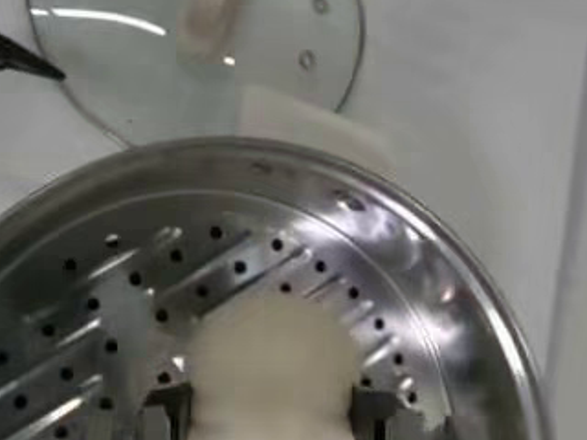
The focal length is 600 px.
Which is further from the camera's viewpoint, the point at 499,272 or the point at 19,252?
the point at 499,272

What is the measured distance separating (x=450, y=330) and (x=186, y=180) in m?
0.150

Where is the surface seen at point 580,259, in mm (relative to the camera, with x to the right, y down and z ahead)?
(259, 37, 568)

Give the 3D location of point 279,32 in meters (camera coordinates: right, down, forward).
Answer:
(-0.013, -0.156, 0.512)

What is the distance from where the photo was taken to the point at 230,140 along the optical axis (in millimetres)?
256

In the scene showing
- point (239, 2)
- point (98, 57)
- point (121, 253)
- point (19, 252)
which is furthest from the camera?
point (239, 2)

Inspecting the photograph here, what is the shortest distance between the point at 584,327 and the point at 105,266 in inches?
16.85

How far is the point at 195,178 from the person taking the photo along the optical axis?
0.288 meters

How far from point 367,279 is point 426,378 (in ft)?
0.198

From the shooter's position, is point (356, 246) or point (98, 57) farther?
point (98, 57)

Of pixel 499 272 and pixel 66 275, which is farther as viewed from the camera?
pixel 499 272

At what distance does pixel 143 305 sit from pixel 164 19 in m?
0.277

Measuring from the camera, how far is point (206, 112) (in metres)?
0.479

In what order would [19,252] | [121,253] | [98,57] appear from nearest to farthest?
[19,252] < [121,253] < [98,57]

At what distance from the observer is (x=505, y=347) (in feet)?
0.920

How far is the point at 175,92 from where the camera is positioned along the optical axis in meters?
0.474

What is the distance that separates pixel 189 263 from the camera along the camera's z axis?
310 millimetres

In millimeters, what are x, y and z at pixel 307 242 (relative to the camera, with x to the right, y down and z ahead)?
(7, 13, 326)

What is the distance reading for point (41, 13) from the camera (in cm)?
45.3

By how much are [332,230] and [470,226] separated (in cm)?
26.6

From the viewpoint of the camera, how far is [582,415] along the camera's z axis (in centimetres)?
50.6

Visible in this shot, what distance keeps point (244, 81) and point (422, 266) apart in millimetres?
261

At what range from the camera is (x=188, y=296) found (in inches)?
12.06
